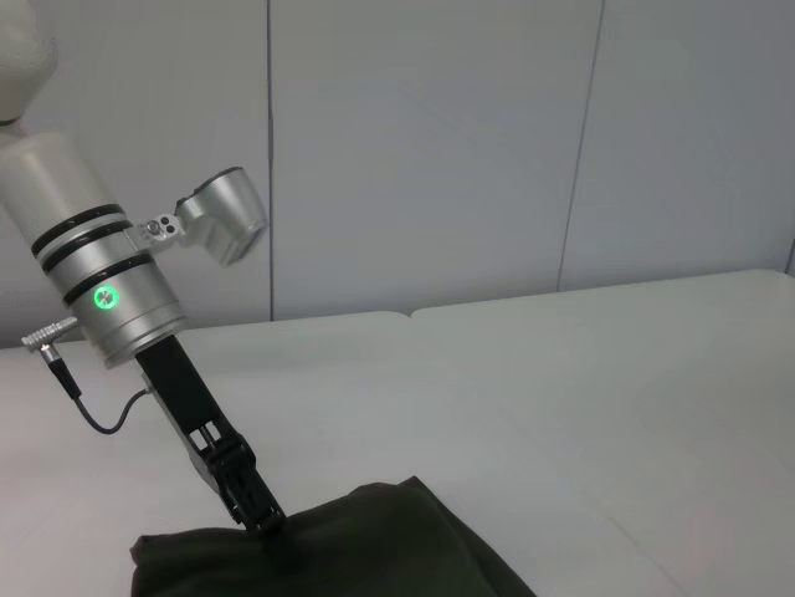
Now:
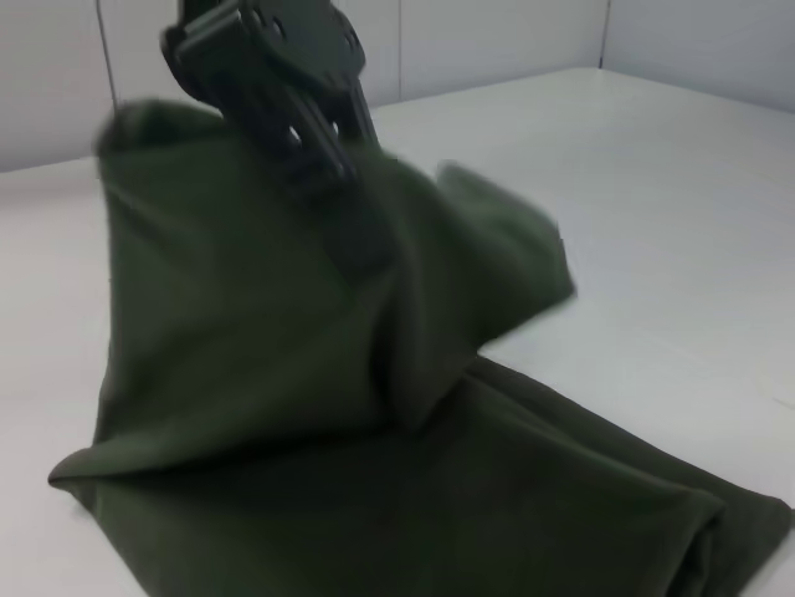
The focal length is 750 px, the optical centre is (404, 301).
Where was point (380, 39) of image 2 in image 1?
[546, 228]
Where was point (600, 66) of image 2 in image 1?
[786, 269]
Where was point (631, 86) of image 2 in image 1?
out of view
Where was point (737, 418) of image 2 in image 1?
out of view
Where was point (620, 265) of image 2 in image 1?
out of view
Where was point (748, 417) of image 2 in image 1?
out of view
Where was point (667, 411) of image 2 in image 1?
out of view
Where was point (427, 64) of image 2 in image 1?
[593, 255]
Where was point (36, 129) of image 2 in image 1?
[191, 294]
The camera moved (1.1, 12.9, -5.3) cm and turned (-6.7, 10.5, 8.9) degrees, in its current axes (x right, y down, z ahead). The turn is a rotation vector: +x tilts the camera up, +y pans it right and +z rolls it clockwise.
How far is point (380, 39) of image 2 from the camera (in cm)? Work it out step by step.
Same point in image 1: (546, 228)
Lens distortion: small
With the camera's turn undone = (546, 228) rotated by (6.7, -10.5, -8.9) degrees = (389, 129)
Shift in y = 129 - 39 = 90 px
Pixels from centre = 129 - 301 = -172 px
Depth = (focal length × move down - pixels from centre × move ahead) / shift = (750 × 12.9 - (-172) × (-5.3)) / 90 = (9675 - 911.6) / 90 = 8763.4 / 90 = 97.4 cm
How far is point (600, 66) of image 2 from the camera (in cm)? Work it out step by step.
Same point in image 1: (786, 269)
Lens distortion: small
With the camera's turn undone = (786, 269) rotated by (6.7, -10.5, -8.9) degrees = (615, 140)
Shift in y = 140 - 66 = 74 px
Pixels from centre = 140 - 301 = -161 px
Depth = (focal length × move down - pixels from centre × move ahead) / shift = (750 × 12.9 - (-161) × (-5.3)) / 74 = (9675 - 853.3) / 74 = 8821.7 / 74 = 119.2 cm
